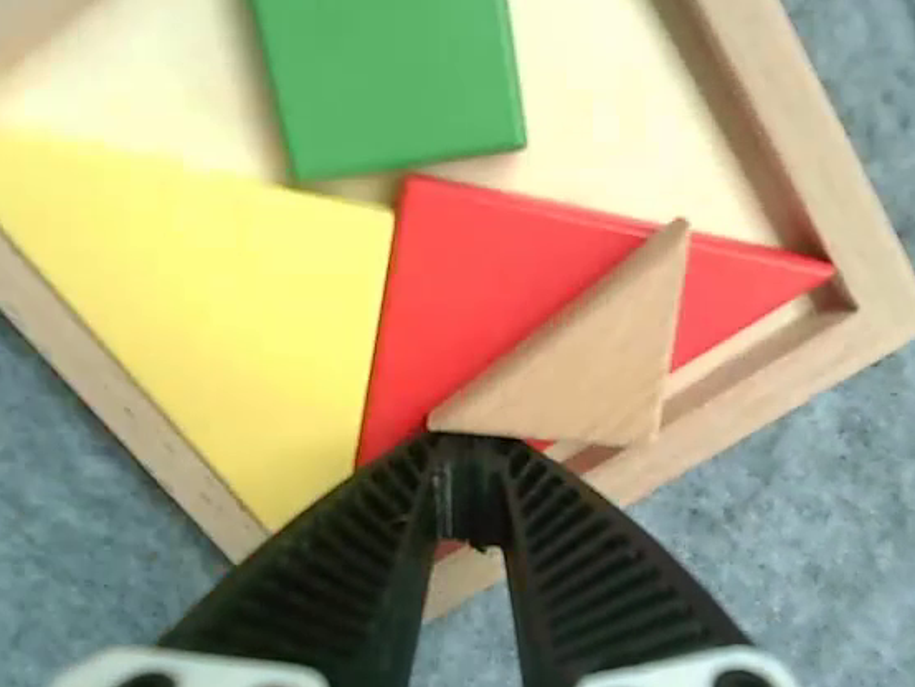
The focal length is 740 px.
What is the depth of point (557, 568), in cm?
9.0
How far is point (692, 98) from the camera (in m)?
0.114
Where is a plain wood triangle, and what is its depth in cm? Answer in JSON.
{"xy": [592, 349], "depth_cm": 11.0}
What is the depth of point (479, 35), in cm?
10.3
